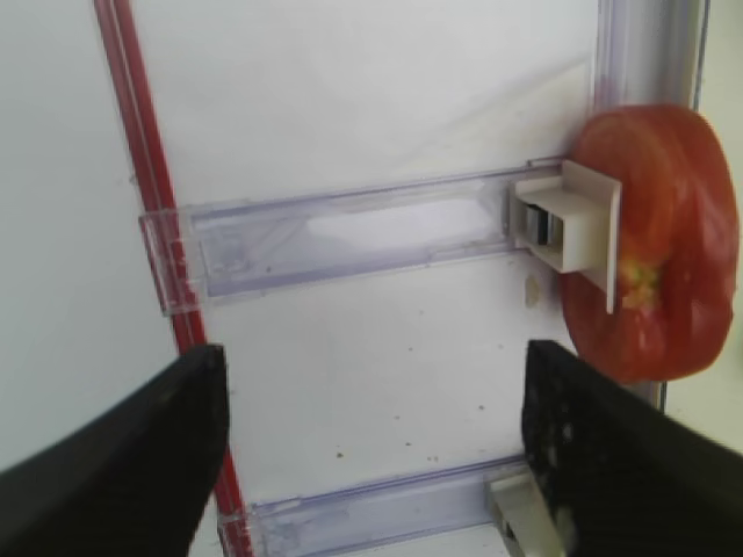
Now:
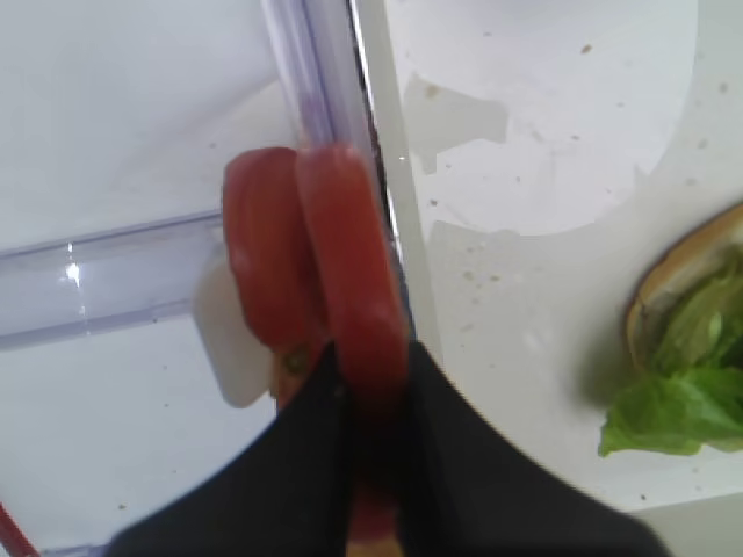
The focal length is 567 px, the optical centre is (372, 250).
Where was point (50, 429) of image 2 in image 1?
[302, 371]
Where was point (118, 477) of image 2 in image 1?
[348, 422]
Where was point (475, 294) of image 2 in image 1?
hidden
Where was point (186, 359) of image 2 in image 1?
[442, 304]
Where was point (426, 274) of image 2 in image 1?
hidden
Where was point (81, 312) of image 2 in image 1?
[369, 255]
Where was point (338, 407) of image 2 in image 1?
on the gripper
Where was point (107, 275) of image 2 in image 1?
[401, 221]
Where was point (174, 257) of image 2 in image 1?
[461, 208]
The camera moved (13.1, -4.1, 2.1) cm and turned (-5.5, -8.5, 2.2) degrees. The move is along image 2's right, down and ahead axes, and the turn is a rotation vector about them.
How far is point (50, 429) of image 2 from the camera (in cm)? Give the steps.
Match in image 1: (302, 371)
Lens distortion: small
With the camera's turn undone = (302, 371) rotated by (5.5, 8.5, -2.2) degrees = (390, 315)
Parallax in x = 390 - 50 = 340 px
Pixels from centre = 390 - 372 = 18 px
Depth = (focal length * move right - pixels from centre * move ahead) / parallax = (567 * 13.1 - 18 * 2.1) / 340 = (7427.7 - 37.8) / 340 = 7389.9 / 340 = 21.7 cm
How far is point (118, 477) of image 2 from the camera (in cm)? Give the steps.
Match in image 1: (348, 422)
Lens distortion: small
With the camera's turn undone = (348, 422) rotated by (5.5, 8.5, -2.2) degrees = (437, 364)
Parallax in x = 437 - 118 = 319 px
Pixels from centre = 437 - 372 = 65 px
Depth = (focal length * move right - pixels from centre * move ahead) / parallax = (567 * 13.1 - 65 * 2.1) / 319 = (7427.7 - 136.5) / 319 = 7291.2 / 319 = 22.9 cm
